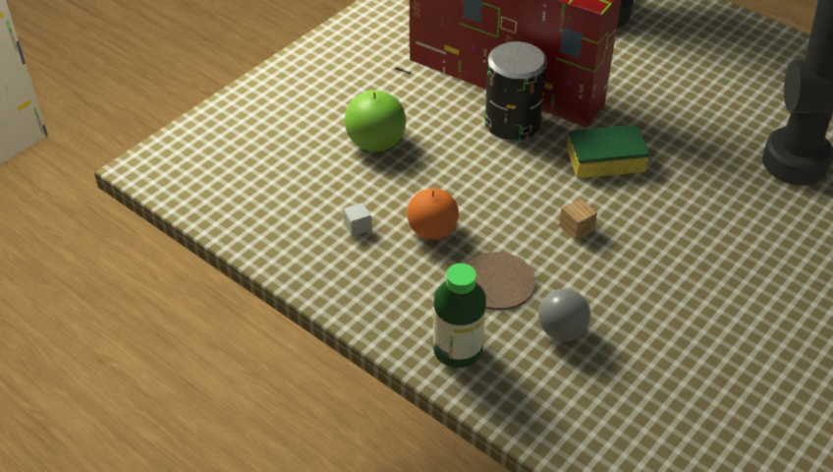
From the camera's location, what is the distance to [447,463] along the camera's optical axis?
196.3 centimetres

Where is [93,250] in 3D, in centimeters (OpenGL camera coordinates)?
(-67.9, -3.0, -232.5)

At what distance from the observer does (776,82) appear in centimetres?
152.8

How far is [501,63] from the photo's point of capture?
1376mm

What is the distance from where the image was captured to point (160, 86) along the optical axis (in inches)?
106.74

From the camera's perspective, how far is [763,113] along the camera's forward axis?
1481mm

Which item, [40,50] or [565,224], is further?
[40,50]

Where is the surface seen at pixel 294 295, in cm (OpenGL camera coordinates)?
(-13.9, -6.7, -125.6)

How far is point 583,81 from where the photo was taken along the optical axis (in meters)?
1.411

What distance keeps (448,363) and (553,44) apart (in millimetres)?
459

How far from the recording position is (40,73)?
274.6 cm

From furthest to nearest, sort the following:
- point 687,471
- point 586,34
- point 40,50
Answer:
point 40,50 > point 586,34 > point 687,471

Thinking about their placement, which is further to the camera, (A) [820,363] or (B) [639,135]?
(B) [639,135]

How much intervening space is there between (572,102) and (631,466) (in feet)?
1.742

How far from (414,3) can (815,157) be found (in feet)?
1.822

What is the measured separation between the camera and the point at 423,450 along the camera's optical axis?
1982 mm

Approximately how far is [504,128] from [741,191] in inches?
12.05
